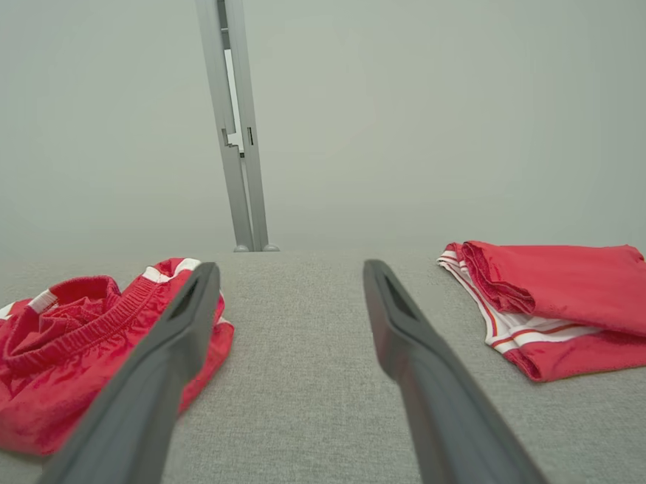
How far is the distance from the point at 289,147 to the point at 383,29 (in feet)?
0.865

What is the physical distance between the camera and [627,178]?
75.8cm

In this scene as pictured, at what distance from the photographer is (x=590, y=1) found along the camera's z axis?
0.632 meters

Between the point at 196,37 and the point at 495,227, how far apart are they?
27.79 inches

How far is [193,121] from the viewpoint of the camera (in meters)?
0.719

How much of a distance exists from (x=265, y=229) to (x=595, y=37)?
0.691m

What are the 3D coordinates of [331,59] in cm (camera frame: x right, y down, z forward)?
(1.5, -33.3, 67.0)

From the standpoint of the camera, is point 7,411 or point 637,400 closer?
point 7,411

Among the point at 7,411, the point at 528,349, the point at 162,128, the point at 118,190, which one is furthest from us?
the point at 118,190

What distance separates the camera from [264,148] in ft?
2.428

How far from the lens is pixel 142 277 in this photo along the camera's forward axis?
0.292m

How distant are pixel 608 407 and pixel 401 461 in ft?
0.500

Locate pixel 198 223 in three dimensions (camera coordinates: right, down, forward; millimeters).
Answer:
(-287, -43, 815)

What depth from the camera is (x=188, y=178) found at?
0.770 metres

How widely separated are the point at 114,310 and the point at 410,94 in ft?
2.066

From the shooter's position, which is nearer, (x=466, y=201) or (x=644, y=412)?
(x=644, y=412)

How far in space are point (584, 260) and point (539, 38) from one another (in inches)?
18.37

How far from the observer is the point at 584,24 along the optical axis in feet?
2.123

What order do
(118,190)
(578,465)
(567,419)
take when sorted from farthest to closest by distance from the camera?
(118,190)
(567,419)
(578,465)

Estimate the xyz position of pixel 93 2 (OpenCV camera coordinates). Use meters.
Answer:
(-0.428, -0.452, 0.624)

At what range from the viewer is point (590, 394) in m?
0.277

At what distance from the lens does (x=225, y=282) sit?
0.421 m

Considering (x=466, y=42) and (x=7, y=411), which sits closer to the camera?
(x=7, y=411)
